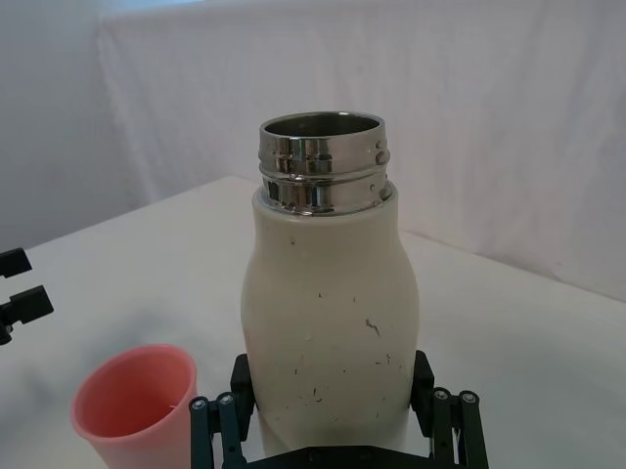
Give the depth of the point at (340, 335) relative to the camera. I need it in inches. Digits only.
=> 4.8
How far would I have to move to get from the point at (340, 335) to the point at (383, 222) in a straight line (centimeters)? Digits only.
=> 3.8
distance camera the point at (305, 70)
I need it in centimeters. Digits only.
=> 53.7
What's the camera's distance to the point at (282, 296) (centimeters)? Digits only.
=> 12.1
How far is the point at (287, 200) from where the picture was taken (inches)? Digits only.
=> 4.4
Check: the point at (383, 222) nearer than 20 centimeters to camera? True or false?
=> true
